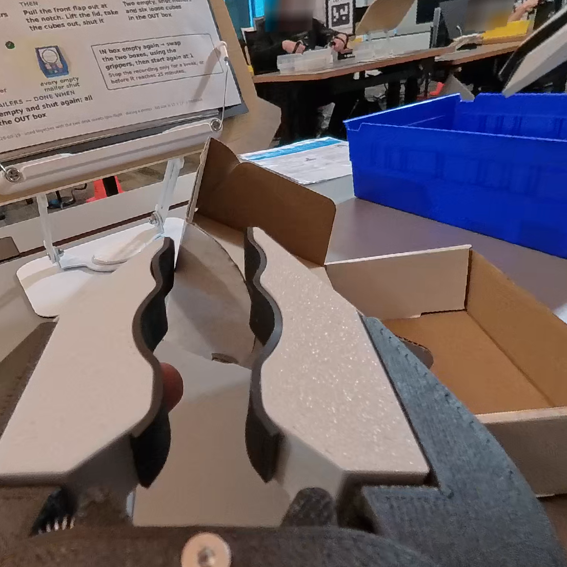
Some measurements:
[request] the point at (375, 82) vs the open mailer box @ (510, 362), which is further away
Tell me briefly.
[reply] That's the point at (375, 82).
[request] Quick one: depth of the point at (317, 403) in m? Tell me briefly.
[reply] Around 0.078 m.
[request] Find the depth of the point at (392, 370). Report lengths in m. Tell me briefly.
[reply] 0.087 m, roughly.
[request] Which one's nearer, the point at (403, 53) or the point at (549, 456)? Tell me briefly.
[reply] It's the point at (549, 456).
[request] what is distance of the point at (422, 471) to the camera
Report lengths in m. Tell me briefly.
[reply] It's 0.069 m away.
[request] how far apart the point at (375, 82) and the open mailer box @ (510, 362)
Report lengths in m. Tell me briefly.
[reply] About 2.845 m, straight-line.
